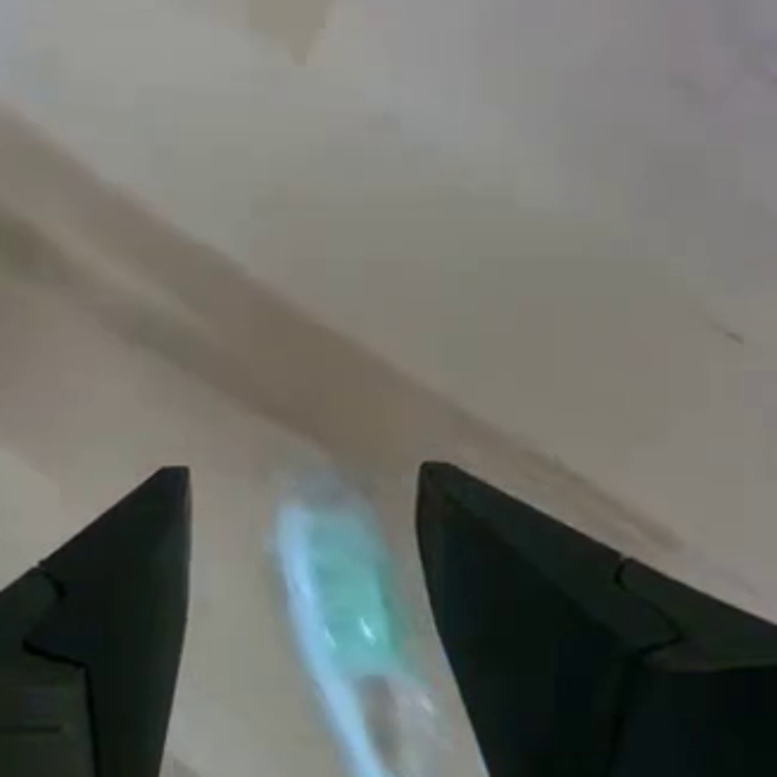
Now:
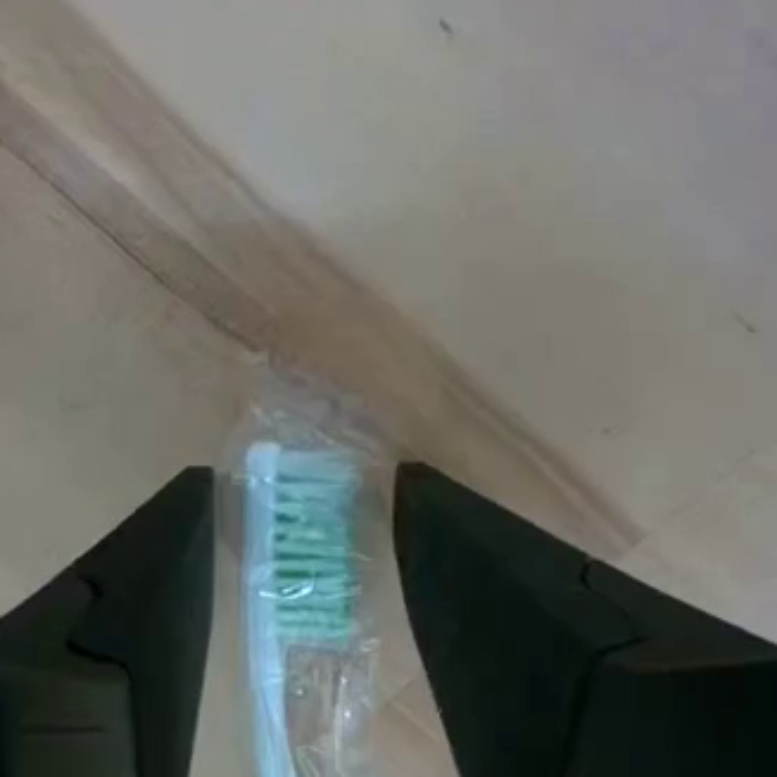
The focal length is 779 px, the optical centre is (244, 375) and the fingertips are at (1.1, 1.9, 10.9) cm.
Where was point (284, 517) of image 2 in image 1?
[322, 568]
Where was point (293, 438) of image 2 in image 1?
[318, 494]
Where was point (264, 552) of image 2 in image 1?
[311, 603]
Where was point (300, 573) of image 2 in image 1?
[347, 618]
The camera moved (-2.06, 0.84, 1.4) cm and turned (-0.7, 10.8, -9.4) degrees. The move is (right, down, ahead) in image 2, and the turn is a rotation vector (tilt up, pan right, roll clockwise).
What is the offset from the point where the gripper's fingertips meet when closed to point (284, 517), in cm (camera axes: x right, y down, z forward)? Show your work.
Match in image 1: (322, 568)
Lens distortion: small
Corrected for the turn = (322, 568) rotated by (0.7, -10.8, 9.4) degrees = (144, 557)
Shift in x = 144 - 284 = -140 px
Pixels from centre = 144 - 244 = -100 px
Depth = (focal length * move right - pixels from centre * move ahead) / shift = (779 * (-2.06) - (-100) * 1.4) / (-140) = (-1604.74 - (-140)) / (-140) = -1464.74 / (-140) = 10.5 cm
Right of the camera = (x - centre x) * depth / focal length = (284 - 244) * 10.5 / 779 = 0.5 cm
Down from the camera = (y - centre y) * depth / focal length = (517 - 375) * 10.5 / 779 = 1.9 cm
Offset = (right, down, depth) - fingertips = (0.5, 1.9, 10.5) - (1.1, 1.9, 10.9) = (-0.6, 0.0, -0.4) cm
If I closed now, would that point be between the fingertips? yes
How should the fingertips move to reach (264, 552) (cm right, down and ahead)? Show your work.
Match in image 1: (311, 603)
Lens distortion: small
Corrected for the turn = (311, 603) rotated by (0.7, -10.8, 9.4) degrees = (127, 590)
Shift in x = 127 - 264 = -137 px
Pixels from centre = 127 - 244 = -117 px
Depth = (focal length * move right - pixels from centre * move ahead) / shift = (779 * (-2.06) - (-117) * 1.4) / (-137) = (-1604.74 - (-163.8)) / (-137) = -1440.94 / (-137) = 10.5 cm
Right of the camera = (x - centre x) * depth / focal length = (264 - 244) * 10.5 / 779 = 0.3 cm
Down from the camera = (y - centre y) * depth / focal length = (552 - 375) * 10.5 / 779 = 2.4 cm
Offset = (right, down, depth) - fingertips = (0.3, 2.4, 10.5) - (1.1, 1.9, 10.9) = (-0.8, 0.5, -0.4) cm
If I closed now, would that point be between the fingertips? yes
